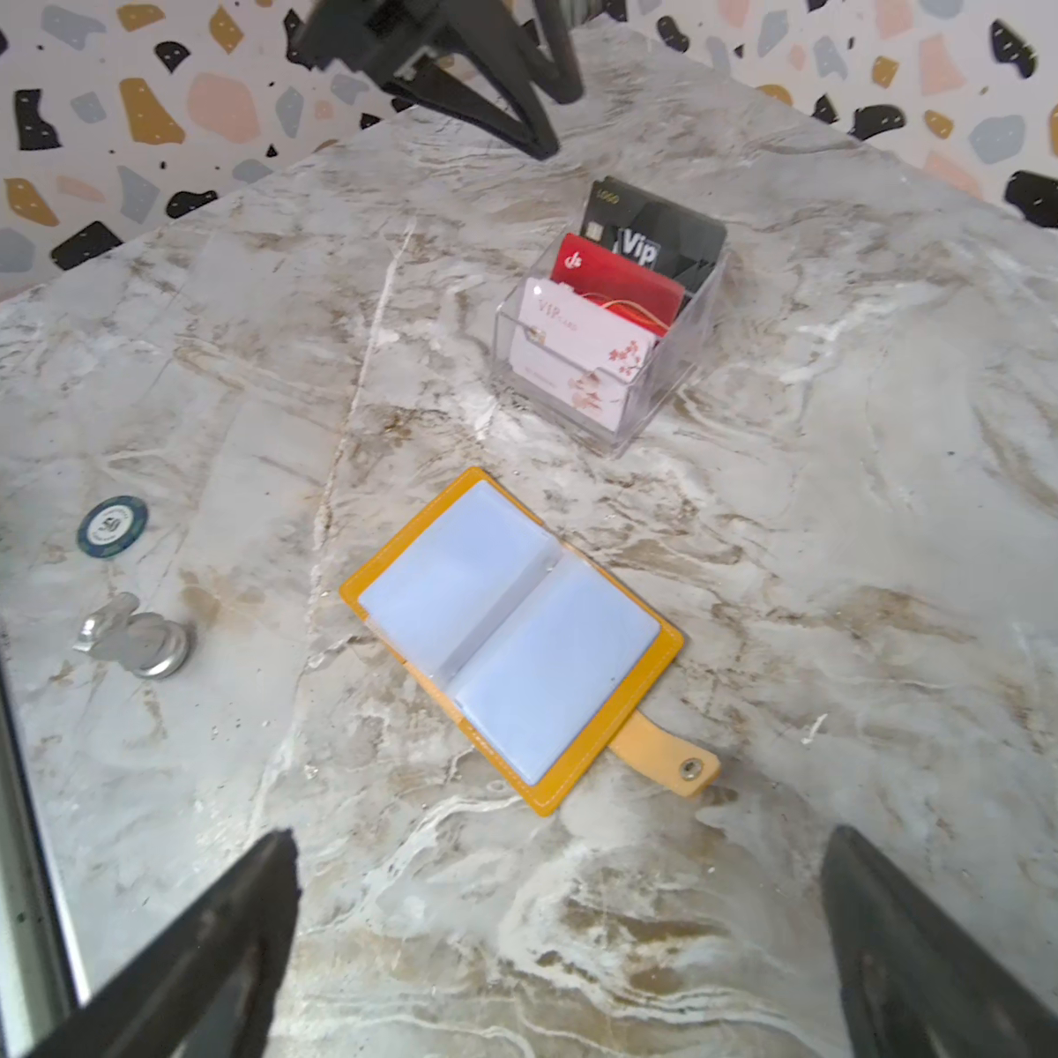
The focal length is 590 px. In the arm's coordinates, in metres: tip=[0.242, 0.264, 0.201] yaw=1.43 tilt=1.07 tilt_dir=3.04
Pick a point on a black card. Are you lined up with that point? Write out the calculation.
Black card: pixel (659, 233)
Where the gripper would land if lowered straight down: (589, 918)
Gap right in the picture ~ 0.056 m
Gap up in the picture ~ 0.325 m
Picture right, in the arm's axes = (cos(yaw), sin(yaw)) = (cos(1.43), sin(1.43)) = (0.140, 0.990)
Picture up, in the arm's axes = (-sin(yaw), cos(yaw)) = (-0.990, 0.140)
Move = gap right * picture right + gap up * picture up = 0.056 * (0.140, 0.990) + 0.325 * (-0.990, 0.140) = (-0.314, 0.101) m
Goal = tip + move = (0.242, 0.264) + (-0.314, 0.101) = (-0.072, 0.365) m
Length of the move = sqrt((-0.314)**2 + 0.101**2) = 0.330 m
Lined up (within 0.02 m)? 0.330 >= 0.02, so no
